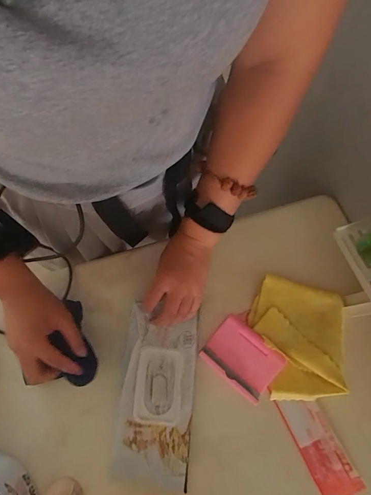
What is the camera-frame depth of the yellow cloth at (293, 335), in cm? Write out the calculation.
Opposite edges: (278, 276), (278, 400)
True size across the line of sight ~ 18.2 cm
Size in pixels = 400 - 276 = 124 px
Focal length ~ 310 px
Distance = focal length * true size / size in pixels = 310 * 18.2 / 124 = 45.5 cm
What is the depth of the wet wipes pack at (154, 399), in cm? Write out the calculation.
Opposite edges: (137, 304), (123, 480)
True size across the line of sight ~ 24.2 cm
Size in pixels = sqrt((137 - 123)**2 + (480 - 304)**2) = 177 px
Distance = focal length * true size / size in pixels = 310 * 24.2 / 177 = 42.4 cm
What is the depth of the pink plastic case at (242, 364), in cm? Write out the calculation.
Opposite edges: (214, 332), (271, 382)
True size across the line of sight ~ 11.2 cm
Size in pixels = sqrt((271 - 214)**2 + (382 - 332)**2) = 76 px
Distance = focal length * true size / size in pixels = 310 * 11.2 / 76 = 45.7 cm
